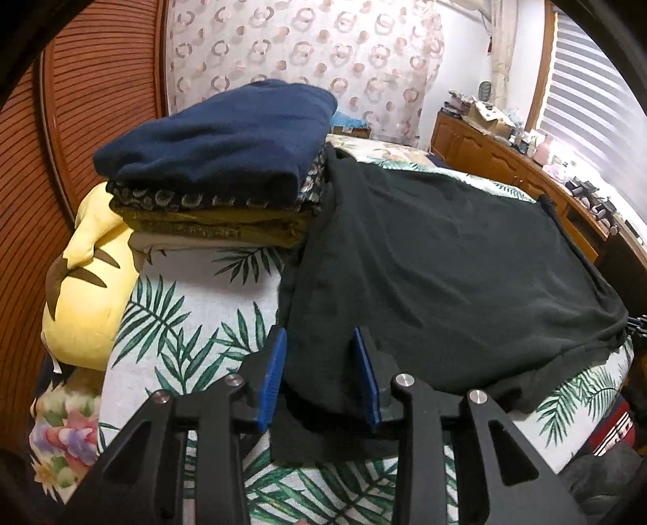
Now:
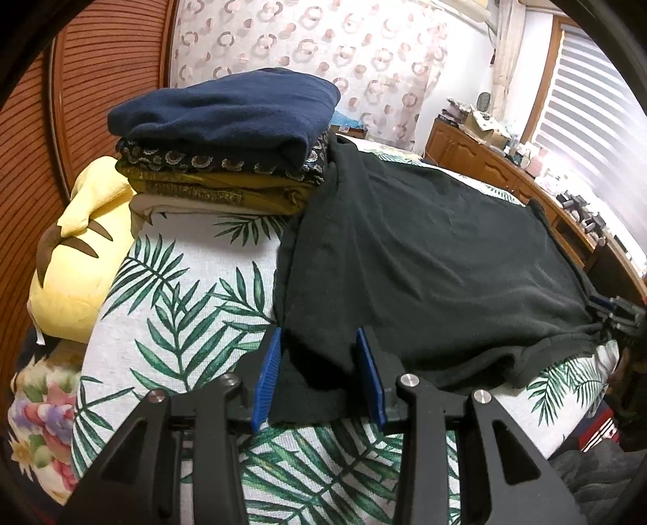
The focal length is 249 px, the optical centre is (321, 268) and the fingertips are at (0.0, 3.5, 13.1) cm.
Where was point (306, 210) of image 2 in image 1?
[306, 240]
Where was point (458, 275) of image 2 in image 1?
[466, 297]
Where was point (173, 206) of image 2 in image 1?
[171, 243]
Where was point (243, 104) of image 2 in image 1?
[229, 134]
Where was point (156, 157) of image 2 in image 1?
[146, 198]
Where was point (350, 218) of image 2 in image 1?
[352, 244]
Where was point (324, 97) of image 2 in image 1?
[318, 111]
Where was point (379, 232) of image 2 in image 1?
[383, 257]
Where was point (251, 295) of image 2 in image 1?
[254, 339]
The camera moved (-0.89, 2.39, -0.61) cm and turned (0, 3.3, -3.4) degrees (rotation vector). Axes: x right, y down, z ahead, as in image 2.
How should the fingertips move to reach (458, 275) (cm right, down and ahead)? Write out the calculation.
Same point in image 1: (466, 297)
Lens distortion: too large to triangulate
Depth ≈ 18.0 cm
Right of the camera ≈ 11.1 cm
Down from the camera ≈ 0.5 cm
Offset = (right, down, depth) - fingertips = (11.1, 0.5, 18.0) - (0.0, 3.5, 13.1) = (11.1, -3.0, 4.9) cm
Between the fingers? no
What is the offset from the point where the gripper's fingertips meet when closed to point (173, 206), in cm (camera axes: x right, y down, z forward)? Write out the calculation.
Same point in image 1: (171, 243)
Lens distortion: too large to triangulate
Depth ≈ 17.8 cm
Right of the camera ≈ -12.5 cm
Down from the camera ≈ -5.2 cm
Offset = (right, down, depth) - fingertips = (-12.5, -5.2, 17.8) - (0.0, 3.5, 13.1) = (-12.5, -8.7, 4.7) cm
Between the fingers? no
